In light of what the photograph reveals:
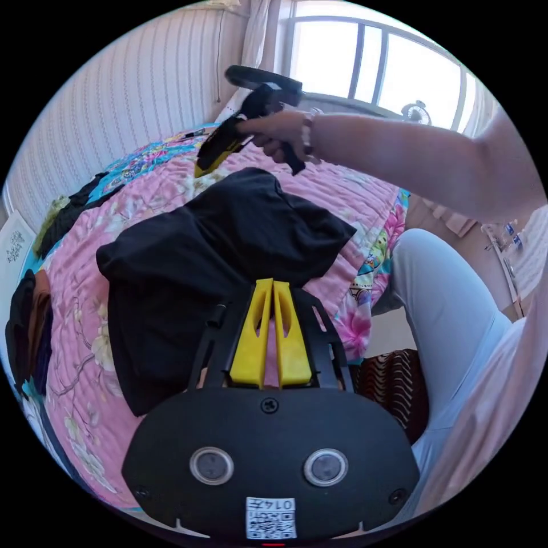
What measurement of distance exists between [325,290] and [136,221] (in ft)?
1.318

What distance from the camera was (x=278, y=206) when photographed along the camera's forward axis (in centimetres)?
24.1

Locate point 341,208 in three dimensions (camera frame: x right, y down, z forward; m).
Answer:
(0.133, -0.144, 0.291)

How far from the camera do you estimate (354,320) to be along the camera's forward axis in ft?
0.668

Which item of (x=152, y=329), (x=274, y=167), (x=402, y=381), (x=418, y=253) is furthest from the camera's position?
(x=274, y=167)

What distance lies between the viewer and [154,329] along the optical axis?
0.144 meters

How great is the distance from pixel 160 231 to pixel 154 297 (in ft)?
0.365

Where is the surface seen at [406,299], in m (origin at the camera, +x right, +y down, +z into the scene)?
(0.257, 0.039, 0.252)

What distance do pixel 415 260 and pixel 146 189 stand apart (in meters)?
0.676

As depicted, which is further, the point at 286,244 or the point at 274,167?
the point at 274,167

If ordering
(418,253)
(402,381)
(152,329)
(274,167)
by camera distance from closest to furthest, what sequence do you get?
(152,329), (402,381), (418,253), (274,167)

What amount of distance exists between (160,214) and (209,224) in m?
0.125

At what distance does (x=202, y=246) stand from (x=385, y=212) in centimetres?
41.5

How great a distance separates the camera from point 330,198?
30.6cm

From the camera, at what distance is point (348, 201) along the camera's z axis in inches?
12.23

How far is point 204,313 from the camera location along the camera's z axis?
16.1cm

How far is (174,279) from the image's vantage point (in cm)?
16.4

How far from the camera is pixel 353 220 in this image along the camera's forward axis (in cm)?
27.6

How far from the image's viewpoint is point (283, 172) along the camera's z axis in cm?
35.9

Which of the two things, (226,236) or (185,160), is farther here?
(185,160)

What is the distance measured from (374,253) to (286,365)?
10.88 inches

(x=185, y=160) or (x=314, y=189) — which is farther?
(x=185, y=160)

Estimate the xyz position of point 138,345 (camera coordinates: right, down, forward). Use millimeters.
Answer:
(-155, 74, 133)
